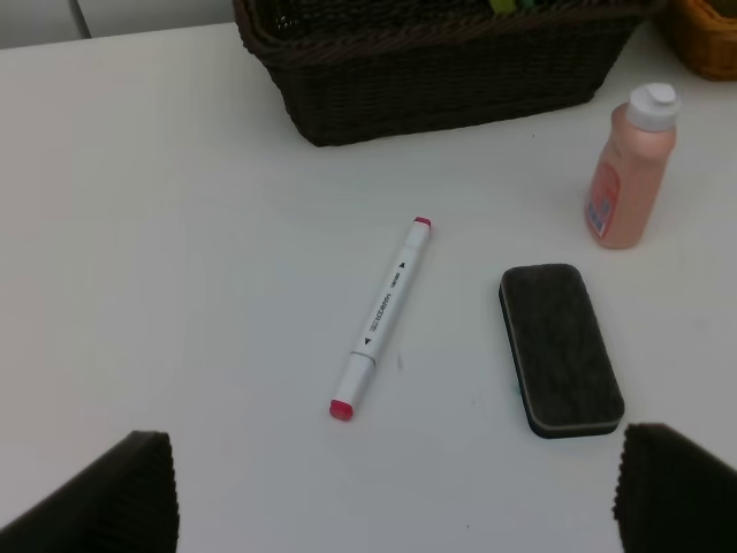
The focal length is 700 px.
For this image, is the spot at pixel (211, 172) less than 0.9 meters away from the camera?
Yes.

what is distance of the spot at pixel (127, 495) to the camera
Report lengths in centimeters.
About 10.2 centimeters from the camera.

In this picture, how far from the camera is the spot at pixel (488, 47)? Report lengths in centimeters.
Approximately 46.6 centimeters.

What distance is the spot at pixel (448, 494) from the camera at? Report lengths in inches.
14.4 inches from the camera.

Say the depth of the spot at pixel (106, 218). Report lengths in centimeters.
Approximately 49.1 centimeters.

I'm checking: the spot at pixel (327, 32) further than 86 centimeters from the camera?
No.

